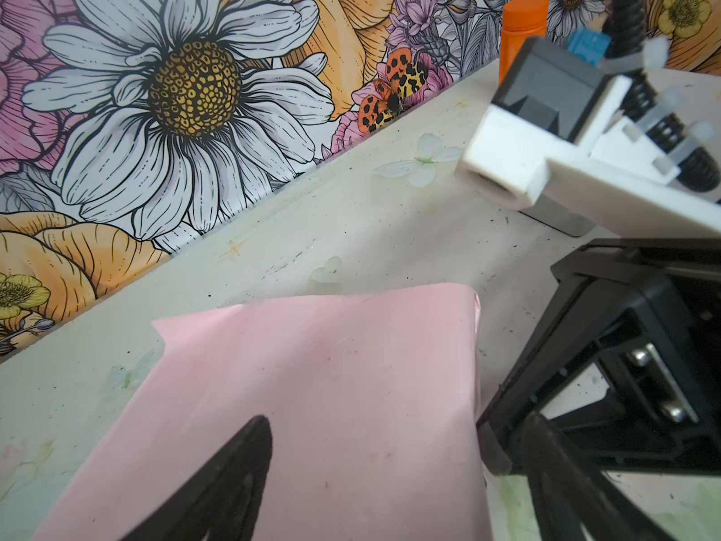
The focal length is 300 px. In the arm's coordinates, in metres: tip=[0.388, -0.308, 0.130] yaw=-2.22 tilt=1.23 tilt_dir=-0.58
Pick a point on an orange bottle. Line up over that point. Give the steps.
Orange bottle: at (527, 21)
Where the gripper would land: (412, 463)
Offset right in the picture ≈ 0.161 m
Offset up in the picture ≈ 0.403 m
Picture right, in the arm's axes = (cos(yaw), sin(yaw)) = (cos(-2.22), sin(-2.22)) = (-0.605, -0.797)
Picture up, in the arm's axes = (-sin(yaw), cos(yaw)) = (0.797, -0.605)
Move = offset right * picture right + offset up * picture up = 0.161 * (-0.605, -0.797) + 0.403 * (0.797, -0.605) = (0.224, -0.372) m
Goal = tip + move = (0.388, -0.308) + (0.224, -0.372) = (0.612, -0.680) m
Length of the move = sqrt(0.224^2 + (-0.372)^2) = 0.434 m
Lined up to begin with (within 0.02 m)? 0.434 >= 0.02, so no
